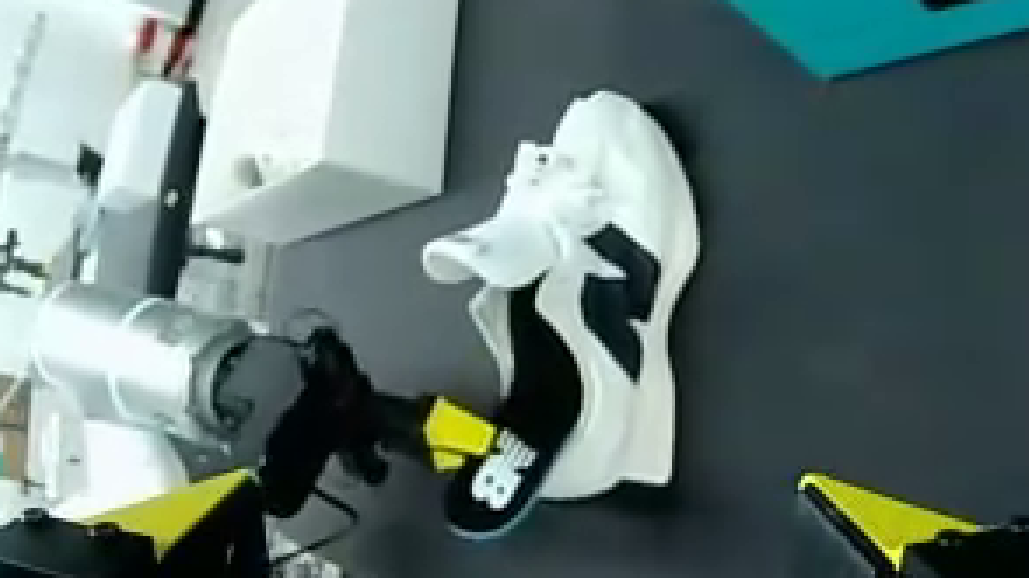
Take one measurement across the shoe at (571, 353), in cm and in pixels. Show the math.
True size ≈ 23.5 cm
Opposite edges: (551, 147), (586, 495)
Apparent size = √((586 − 551)² + (495 − 147)²) = 350 px
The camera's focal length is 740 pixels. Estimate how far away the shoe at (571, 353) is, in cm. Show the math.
Depth = focal length × true size / apparent size = 740 × 23.5 / 350 = 49.7 cm
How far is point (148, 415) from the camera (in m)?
0.470
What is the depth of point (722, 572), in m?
0.429
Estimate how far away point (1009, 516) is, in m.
0.311
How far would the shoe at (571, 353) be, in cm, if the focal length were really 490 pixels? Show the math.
Depth = focal length × true size / apparent size = 490 × 23.5 / 350 = 32.9 cm
